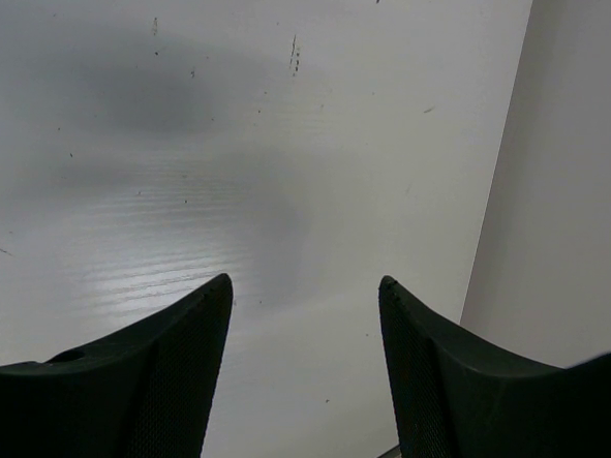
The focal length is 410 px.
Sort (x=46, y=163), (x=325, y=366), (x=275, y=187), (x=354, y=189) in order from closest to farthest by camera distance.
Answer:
(x=46, y=163)
(x=275, y=187)
(x=354, y=189)
(x=325, y=366)

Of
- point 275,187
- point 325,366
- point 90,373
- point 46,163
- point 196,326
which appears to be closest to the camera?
point 90,373

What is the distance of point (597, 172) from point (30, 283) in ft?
1.280

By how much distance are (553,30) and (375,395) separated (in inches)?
13.64

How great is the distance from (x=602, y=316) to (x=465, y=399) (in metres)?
0.353

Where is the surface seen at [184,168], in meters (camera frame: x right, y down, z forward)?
(-0.056, -0.028, 0.191)

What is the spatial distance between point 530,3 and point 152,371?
1.286ft

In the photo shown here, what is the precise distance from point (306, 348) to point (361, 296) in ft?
0.182

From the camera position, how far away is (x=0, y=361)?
0.549 feet

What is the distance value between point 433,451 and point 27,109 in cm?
17.0

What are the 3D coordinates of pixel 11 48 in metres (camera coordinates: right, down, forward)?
(-0.102, -0.063, 0.143)

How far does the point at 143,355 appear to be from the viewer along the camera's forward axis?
0.079 meters

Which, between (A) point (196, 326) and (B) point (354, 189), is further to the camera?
(B) point (354, 189)

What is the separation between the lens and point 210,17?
0.179m

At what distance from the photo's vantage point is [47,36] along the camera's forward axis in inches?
5.83

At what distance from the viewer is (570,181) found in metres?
0.338

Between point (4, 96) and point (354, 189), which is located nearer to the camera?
point (4, 96)

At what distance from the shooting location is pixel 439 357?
76 millimetres

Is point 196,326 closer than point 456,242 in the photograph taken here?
Yes

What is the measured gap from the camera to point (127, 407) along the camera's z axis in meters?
0.071

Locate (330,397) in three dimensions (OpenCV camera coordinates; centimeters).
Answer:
(1.9, 12.9, 30.8)

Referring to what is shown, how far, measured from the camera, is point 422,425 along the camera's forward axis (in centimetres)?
8.6

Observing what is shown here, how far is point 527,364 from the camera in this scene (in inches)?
2.78
